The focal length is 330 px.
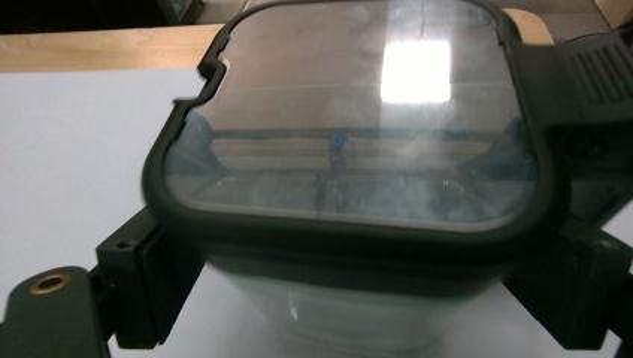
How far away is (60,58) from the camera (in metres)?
0.302

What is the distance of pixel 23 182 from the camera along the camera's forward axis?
0.607 feet

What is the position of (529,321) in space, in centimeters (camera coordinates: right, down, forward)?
(7.6, 5.1, 11.5)

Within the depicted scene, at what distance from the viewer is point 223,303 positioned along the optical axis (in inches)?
5.19

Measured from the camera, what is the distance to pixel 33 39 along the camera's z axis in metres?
0.330

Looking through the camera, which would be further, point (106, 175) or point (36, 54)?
point (36, 54)

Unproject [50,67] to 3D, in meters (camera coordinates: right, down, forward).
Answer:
(-0.243, -0.101, 0.294)

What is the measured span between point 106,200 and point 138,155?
31mm

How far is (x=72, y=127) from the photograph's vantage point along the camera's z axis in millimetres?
209

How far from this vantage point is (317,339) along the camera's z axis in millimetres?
100

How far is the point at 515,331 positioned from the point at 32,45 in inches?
17.86

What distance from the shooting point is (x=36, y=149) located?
200 millimetres

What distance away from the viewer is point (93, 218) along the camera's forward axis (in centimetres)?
16.4

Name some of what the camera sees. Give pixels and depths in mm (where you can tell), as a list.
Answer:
- white sheet (75, 163): 189 mm
- dark-rimmed lid (351, 149)

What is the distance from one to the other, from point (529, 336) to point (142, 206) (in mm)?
176

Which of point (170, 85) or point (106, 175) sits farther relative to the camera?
point (170, 85)

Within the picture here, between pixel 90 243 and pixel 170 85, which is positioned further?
pixel 170 85

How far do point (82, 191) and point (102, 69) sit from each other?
0.529 ft
